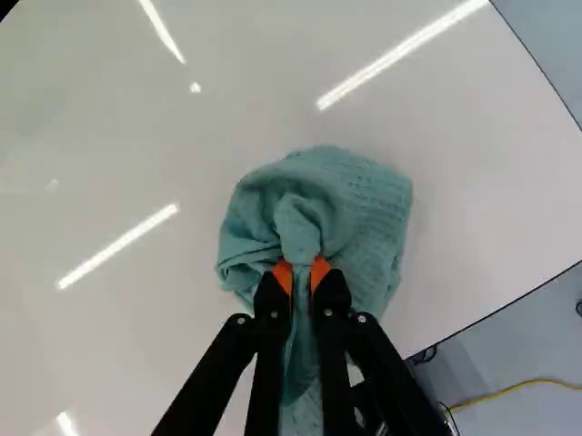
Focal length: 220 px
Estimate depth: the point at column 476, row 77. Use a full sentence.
Looking through the camera, the point at column 476, row 77 is about 185 millimeters away.
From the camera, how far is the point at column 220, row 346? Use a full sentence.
The depth at the point at column 220, row 346 is 107 millimeters.
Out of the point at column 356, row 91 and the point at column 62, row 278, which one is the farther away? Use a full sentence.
Between the point at column 356, row 91 and the point at column 62, row 278, the more distant from the lens is the point at column 62, row 278.
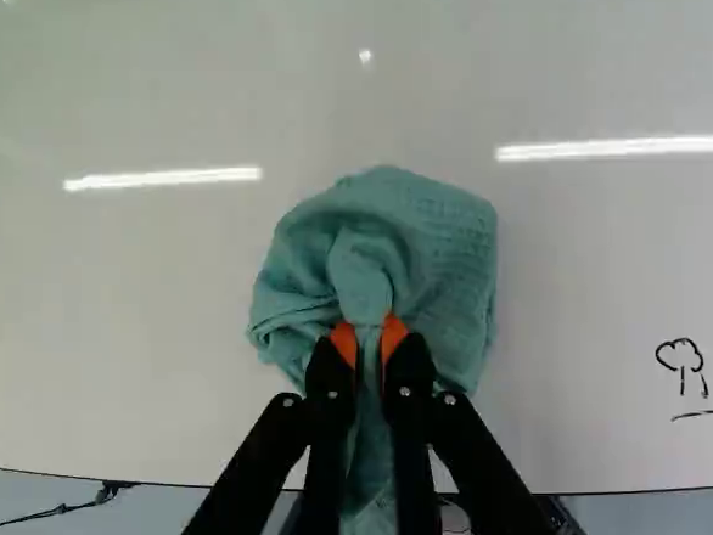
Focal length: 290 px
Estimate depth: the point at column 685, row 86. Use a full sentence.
Looking through the camera, the point at column 685, row 86 is about 190 millimeters away.
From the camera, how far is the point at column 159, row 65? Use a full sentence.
The depth at the point at column 159, row 65 is 251 millimeters.
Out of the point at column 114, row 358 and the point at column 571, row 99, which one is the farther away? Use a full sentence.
Between the point at column 114, row 358 and the point at column 571, row 99, the more distant from the lens is the point at column 114, row 358.
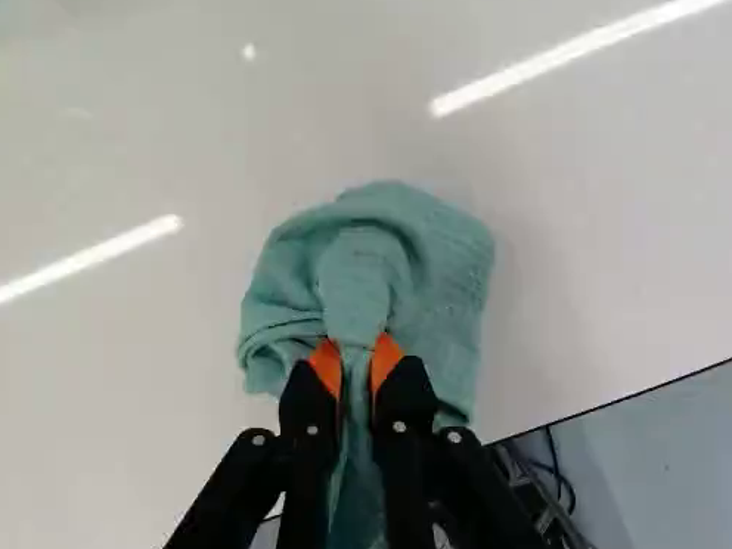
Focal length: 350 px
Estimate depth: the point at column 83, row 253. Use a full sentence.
Looking through the camera, the point at column 83, row 253 is about 278 millimeters away.
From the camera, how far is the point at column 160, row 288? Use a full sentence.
The depth at the point at column 160, row 288 is 270 millimeters.
